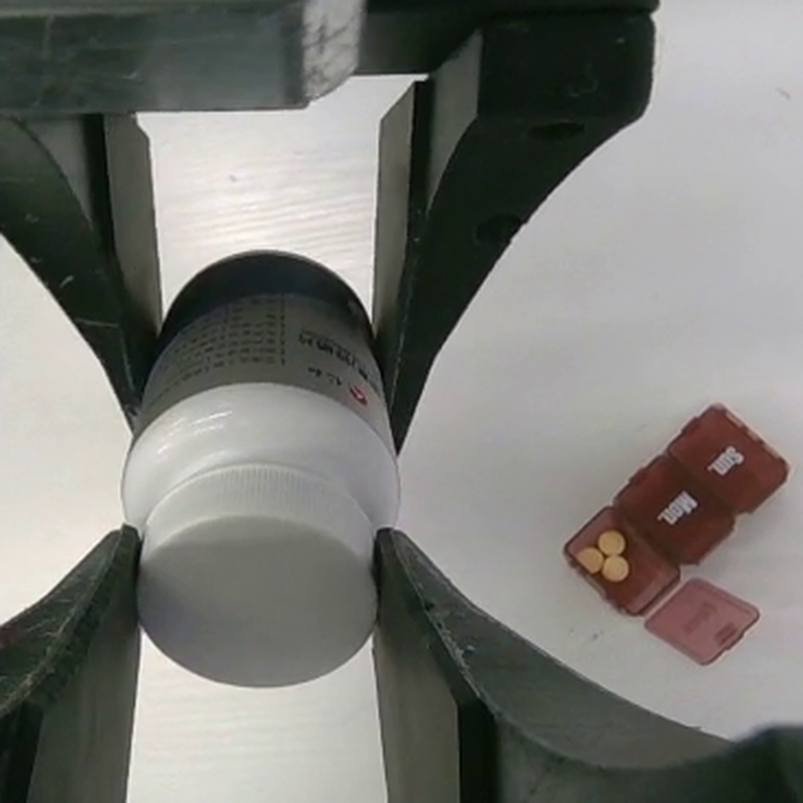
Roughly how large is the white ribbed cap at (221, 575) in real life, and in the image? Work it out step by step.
Actual span ≈ 3.6 cm
Opposite edges: (141, 575), (370, 575)
Span in pixels = 370 - 141 = 229 px
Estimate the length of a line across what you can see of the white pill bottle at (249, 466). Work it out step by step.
Actual span ≈ 4.6 cm
Opposite edges: (135, 443), (398, 498)
Span in pixels = √((398 - 135)² + (498 - 443)²) = 269 px
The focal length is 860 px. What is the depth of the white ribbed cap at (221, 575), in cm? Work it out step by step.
Distance from the camera = focal length × actual span / span in pixels = 860 × 3.6 / 229 = 13.5 cm
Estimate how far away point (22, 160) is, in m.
0.125
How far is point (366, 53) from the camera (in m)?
0.126
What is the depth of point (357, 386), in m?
0.157
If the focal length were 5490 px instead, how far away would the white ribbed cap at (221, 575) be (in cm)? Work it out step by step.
Distance from the camera = focal length × actual span / span in pixels = 5490 × 3.6 / 229 = 86.3 cm
